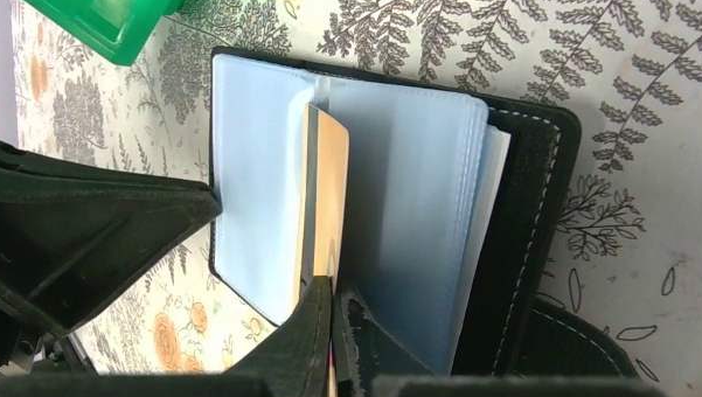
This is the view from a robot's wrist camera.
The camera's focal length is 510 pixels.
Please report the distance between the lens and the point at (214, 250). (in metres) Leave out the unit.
0.23

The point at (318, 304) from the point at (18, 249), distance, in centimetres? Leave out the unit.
14

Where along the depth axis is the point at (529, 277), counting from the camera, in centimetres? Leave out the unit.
11

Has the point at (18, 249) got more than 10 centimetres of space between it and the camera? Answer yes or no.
Yes

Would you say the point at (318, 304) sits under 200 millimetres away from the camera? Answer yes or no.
Yes

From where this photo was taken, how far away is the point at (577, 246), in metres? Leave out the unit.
0.11

